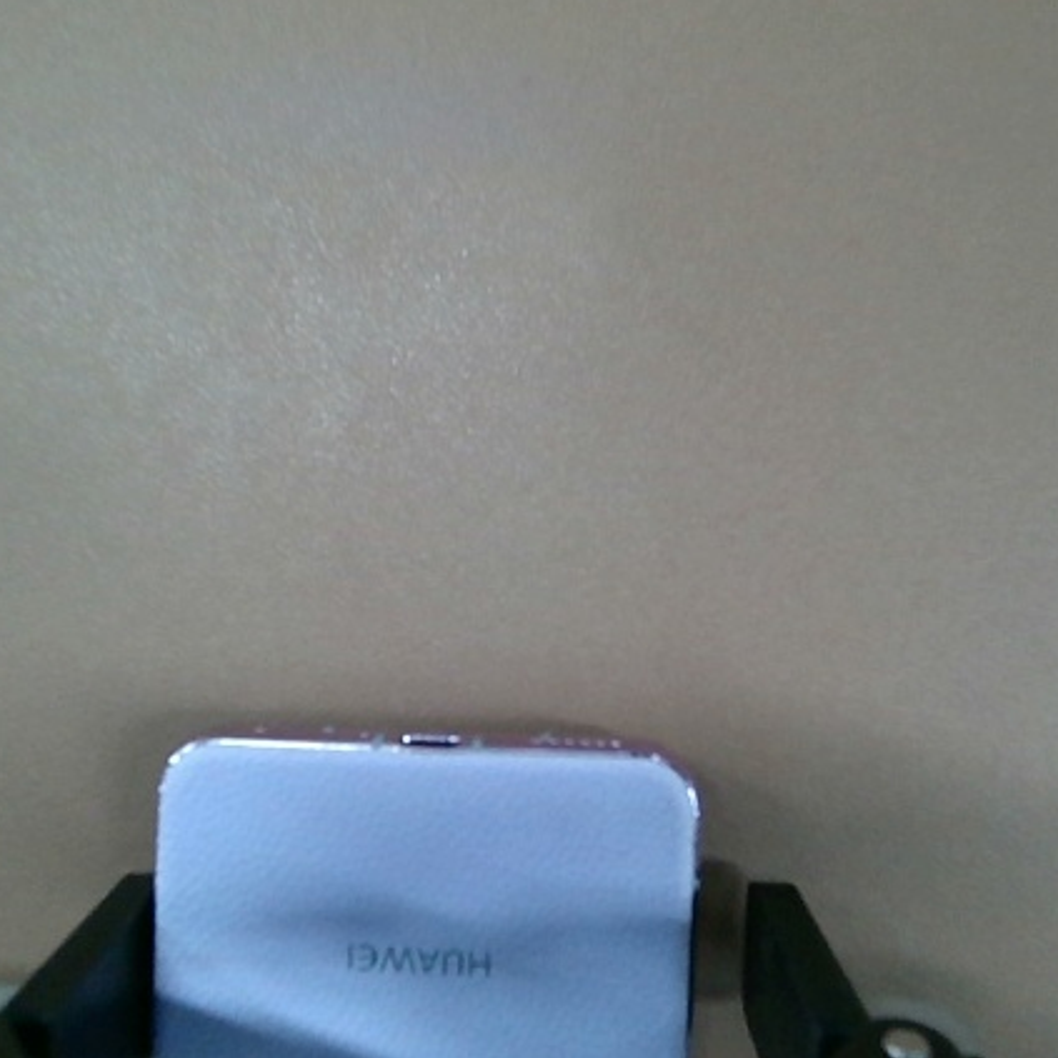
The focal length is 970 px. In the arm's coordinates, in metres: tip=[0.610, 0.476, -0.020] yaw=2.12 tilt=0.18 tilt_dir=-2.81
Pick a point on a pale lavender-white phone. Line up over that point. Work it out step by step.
Pale lavender-white phone: pixel (426, 936)
Spot straight below the gripper: (470, 904)
Offset right in the image ≈ -0.005 m
Offset up in the image ≈ 0.007 m (measured in the arm's xy plane; from this camera angle, the point appears below the landing spot)
Image right, in the arm's axes = (cos(yaw), sin(yaw)) = (cos(2.12), sin(2.12)) = (-0.522, 0.853)
Image up, in the arm's axes = (-sin(yaw), cos(yaw)) = (-0.853, -0.522)
Move = offset right × image right + offset up × image up = -0.005 × (-0.522, 0.853) + 0.007 × (-0.853, -0.522) = (-0.003, -0.008) m
New position = tip + move = (0.610, 0.476) + (-0.003, -0.008) = (0.607, 0.468) m
Distance to move = √((-0.003)² + (-0.008)²) = 0.009 m
Lined up before the move (within 0.02 m)? 0.009 < 0.02, so yes
